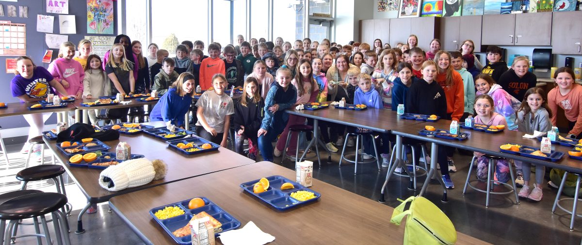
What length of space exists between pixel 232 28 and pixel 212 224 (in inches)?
342

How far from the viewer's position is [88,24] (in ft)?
23.2

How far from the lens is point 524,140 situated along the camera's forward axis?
10.9ft

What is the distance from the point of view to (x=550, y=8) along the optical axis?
27.1 feet

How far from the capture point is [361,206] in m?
2.02

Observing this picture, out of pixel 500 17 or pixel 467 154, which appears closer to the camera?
pixel 467 154

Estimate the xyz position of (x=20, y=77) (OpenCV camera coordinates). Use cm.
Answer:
(-314, -52, 494)

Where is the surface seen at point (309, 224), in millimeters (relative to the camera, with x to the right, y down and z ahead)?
(78, 439, 1831)

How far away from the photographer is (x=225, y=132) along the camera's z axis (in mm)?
4691

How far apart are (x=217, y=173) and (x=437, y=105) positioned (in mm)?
2850

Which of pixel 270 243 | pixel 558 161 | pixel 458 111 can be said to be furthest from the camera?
pixel 458 111

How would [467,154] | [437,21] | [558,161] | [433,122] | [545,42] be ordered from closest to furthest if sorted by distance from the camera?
[558,161]
[433,122]
[467,154]
[545,42]
[437,21]

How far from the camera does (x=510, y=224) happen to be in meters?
3.51

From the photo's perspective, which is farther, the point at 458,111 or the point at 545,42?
the point at 545,42

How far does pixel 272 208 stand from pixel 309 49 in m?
6.64

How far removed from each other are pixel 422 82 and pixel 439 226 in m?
3.21

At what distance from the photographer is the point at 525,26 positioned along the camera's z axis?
849 centimetres

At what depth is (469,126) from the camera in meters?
3.78

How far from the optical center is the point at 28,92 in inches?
199

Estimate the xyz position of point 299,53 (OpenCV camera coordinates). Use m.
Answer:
(0.15, -1.14, 7.02)

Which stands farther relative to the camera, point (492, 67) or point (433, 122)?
point (492, 67)

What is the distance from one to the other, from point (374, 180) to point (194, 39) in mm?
5983

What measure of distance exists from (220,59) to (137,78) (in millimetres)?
1313
